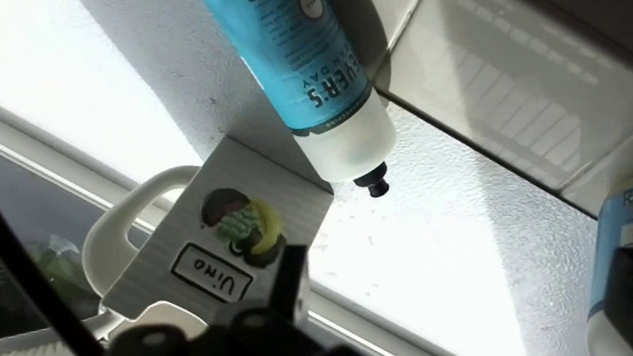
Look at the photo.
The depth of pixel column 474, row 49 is 0.335 metres.
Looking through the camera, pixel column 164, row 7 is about 0.413 metres away.
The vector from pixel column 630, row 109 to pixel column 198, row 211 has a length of 0.311 metres.
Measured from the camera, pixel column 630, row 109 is 0.319 metres away.
